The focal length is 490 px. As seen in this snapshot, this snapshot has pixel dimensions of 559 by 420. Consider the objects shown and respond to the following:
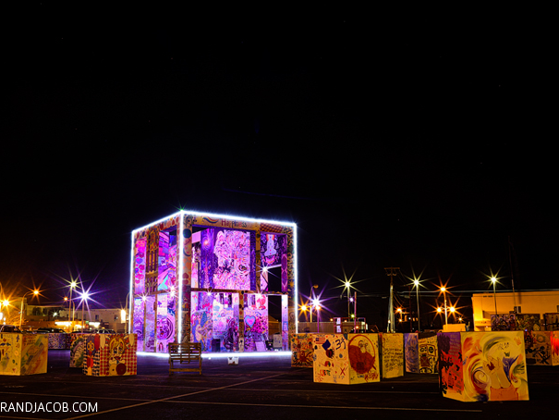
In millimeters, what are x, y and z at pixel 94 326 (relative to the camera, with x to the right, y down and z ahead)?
(-21646, 13604, 56472)

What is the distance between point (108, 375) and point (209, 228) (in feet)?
60.2

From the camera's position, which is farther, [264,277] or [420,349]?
[264,277]

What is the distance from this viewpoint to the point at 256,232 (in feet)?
111

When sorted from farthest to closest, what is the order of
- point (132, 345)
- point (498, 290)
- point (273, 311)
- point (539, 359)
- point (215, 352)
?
point (498, 290), point (273, 311), point (215, 352), point (539, 359), point (132, 345)

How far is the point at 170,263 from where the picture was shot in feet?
103

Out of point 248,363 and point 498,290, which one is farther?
point 498,290

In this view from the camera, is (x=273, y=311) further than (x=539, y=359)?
Yes

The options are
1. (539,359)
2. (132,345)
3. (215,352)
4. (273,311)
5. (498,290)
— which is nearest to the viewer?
(132,345)

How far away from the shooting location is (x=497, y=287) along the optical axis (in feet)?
245

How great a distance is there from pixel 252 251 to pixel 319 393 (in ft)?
74.6

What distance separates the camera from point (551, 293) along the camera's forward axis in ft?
199

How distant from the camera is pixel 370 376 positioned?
517 inches

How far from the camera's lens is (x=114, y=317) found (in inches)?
3103

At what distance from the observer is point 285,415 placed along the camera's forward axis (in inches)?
328

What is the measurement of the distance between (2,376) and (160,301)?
1689cm

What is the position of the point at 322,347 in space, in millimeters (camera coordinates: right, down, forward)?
(1174, 3736, 13286)

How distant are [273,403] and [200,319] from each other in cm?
2224

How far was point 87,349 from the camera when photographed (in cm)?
1526

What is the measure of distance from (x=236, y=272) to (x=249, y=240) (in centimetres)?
248

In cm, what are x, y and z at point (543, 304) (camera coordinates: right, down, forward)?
(3234, 1164, 6067)

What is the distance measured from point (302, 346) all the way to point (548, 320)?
27994 millimetres

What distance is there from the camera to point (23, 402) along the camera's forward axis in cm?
967
